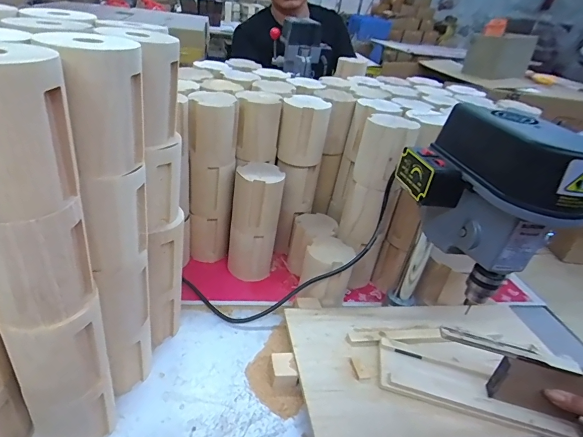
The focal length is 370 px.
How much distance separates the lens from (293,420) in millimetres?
458

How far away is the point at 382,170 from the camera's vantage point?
1.929 ft

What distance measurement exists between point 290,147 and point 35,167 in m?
0.449

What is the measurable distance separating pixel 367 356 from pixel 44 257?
42.2 centimetres

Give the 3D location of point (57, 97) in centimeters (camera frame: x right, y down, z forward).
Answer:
(-15.5, -8.0, 23.1)

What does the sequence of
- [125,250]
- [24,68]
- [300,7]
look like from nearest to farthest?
1. [24,68]
2. [125,250]
3. [300,7]

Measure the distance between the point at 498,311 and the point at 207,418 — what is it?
49.6 cm

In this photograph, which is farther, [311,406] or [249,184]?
[249,184]

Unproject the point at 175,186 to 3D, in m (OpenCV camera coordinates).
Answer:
(-0.136, -0.037, 0.421)

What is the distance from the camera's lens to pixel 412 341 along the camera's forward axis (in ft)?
1.820

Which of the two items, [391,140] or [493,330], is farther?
[493,330]

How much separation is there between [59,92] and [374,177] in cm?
46.0

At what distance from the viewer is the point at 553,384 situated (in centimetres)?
46.6

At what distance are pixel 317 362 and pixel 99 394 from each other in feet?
0.889

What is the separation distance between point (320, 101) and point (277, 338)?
1.273ft

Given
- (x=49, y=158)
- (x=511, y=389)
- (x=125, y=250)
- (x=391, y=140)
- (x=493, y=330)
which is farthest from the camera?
(x=493, y=330)

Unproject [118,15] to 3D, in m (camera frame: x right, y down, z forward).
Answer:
(-1.070, -1.256, 2.192)

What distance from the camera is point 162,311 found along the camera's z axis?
0.487 m

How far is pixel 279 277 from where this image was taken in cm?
68.8

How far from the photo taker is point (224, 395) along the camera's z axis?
18.48 inches

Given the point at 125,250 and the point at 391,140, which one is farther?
the point at 391,140

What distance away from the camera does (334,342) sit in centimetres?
53.6

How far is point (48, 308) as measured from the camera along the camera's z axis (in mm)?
273
